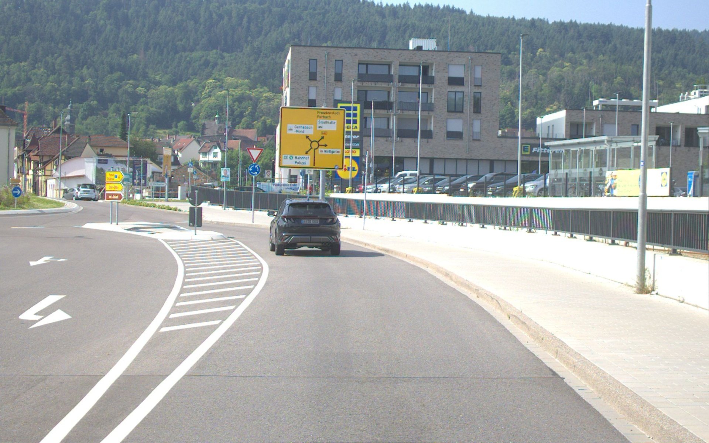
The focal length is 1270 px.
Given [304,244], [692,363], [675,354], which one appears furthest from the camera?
[304,244]

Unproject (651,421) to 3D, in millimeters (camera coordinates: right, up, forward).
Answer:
(2022, -1371, 8551)

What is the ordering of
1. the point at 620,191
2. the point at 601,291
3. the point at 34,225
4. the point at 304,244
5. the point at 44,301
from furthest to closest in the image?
the point at 34,225 > the point at 620,191 > the point at 304,244 > the point at 601,291 > the point at 44,301

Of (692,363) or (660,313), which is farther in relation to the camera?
(660,313)

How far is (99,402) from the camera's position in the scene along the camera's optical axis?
9.51 meters

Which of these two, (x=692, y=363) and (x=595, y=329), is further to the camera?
(x=595, y=329)

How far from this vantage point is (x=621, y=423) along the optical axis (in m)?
8.88

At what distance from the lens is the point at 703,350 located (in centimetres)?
1233

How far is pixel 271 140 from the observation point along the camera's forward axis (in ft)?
202

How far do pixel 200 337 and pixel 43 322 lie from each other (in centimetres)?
254

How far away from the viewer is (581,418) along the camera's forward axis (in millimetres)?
9105

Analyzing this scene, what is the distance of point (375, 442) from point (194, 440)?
3.78 feet

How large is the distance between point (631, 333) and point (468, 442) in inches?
243

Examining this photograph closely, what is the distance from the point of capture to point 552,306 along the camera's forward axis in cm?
1720

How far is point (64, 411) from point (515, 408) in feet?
10.9

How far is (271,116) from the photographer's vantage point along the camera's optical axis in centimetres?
6148

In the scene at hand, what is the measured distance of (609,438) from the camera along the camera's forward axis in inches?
330

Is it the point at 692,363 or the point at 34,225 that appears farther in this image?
the point at 34,225

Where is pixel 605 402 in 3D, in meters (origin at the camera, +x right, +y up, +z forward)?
(1.96, -1.43, 9.82)

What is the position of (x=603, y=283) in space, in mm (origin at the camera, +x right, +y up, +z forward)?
(4593, -1211, 23133)

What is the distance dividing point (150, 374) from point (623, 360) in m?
4.26

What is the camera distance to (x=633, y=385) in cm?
997

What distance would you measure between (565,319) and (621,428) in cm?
675
